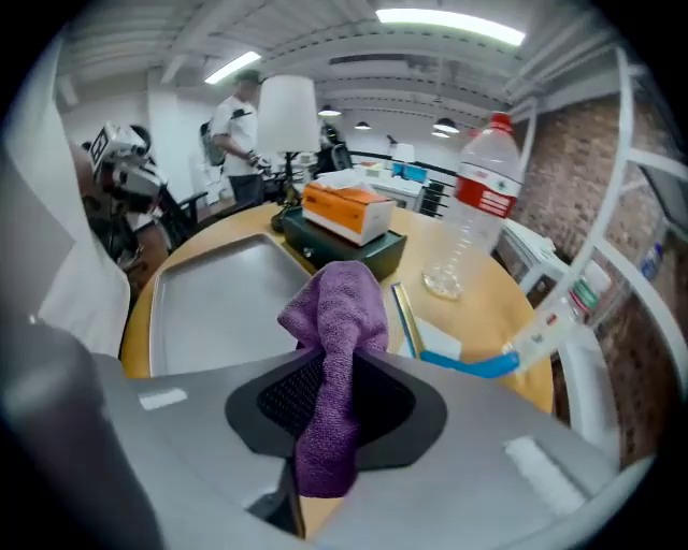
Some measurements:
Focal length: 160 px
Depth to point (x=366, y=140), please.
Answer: 358.8 cm
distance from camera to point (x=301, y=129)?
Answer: 27.1 cm
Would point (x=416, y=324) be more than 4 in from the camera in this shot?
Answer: yes
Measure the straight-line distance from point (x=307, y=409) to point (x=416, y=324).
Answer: 20.4 cm
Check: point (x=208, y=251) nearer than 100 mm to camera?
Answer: no
